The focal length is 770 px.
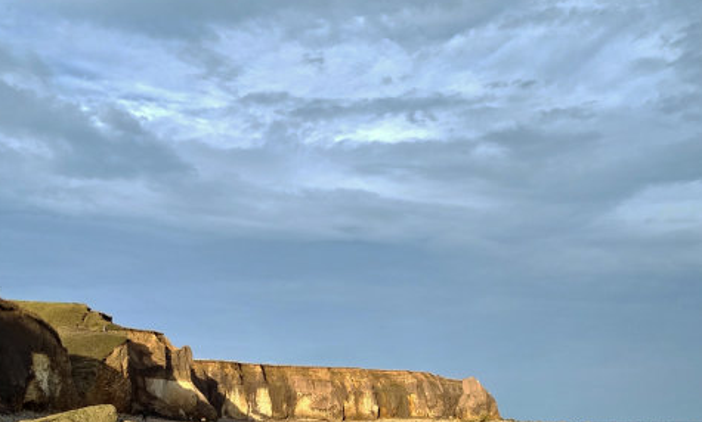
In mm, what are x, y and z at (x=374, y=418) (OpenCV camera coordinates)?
(2342, 20800, 76191)

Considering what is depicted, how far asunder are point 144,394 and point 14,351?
47.4 ft

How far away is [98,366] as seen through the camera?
4624cm

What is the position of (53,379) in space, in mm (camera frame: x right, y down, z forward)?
(-15632, 8908, 39795)

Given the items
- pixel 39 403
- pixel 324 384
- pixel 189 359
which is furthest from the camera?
pixel 324 384

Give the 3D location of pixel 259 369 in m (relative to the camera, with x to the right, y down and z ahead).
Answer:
(-8.43, 14.61, 69.97)

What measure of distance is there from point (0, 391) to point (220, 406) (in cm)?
2964

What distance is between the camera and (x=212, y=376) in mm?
65021

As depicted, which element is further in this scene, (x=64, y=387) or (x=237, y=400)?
(x=237, y=400)

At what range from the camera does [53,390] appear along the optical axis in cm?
3960

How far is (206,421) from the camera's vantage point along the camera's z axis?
52843 millimetres

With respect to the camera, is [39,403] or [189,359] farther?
[189,359]

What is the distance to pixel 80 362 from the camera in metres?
46.2

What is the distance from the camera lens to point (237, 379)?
219 ft

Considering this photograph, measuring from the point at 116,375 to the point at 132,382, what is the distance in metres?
3.15

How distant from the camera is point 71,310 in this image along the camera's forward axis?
57.5 metres

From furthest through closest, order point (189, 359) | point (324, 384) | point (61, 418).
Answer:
1. point (324, 384)
2. point (189, 359)
3. point (61, 418)

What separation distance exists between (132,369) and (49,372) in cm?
1130

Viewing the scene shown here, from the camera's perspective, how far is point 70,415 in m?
12.8

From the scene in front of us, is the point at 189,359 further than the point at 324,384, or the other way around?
the point at 324,384

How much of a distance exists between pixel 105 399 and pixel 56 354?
625cm

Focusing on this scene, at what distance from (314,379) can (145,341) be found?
22753mm

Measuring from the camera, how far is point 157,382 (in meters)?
51.7
